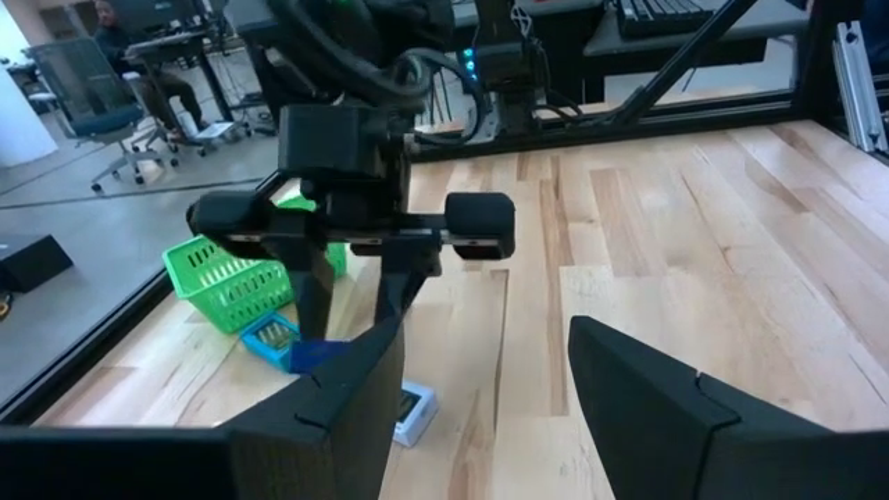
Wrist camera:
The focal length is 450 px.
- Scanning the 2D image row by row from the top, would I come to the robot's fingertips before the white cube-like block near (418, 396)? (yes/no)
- yes
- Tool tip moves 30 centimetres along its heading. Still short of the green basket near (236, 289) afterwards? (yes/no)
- no
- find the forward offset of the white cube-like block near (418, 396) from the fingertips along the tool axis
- 13.4 centimetres
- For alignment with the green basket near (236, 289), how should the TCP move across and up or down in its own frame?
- left by 19.0 centimetres, down by 10.2 centimetres
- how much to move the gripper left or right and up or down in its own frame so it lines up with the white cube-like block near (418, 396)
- left by 2.9 centimetres, down by 12.2 centimetres
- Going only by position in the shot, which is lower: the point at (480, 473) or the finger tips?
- the point at (480, 473)
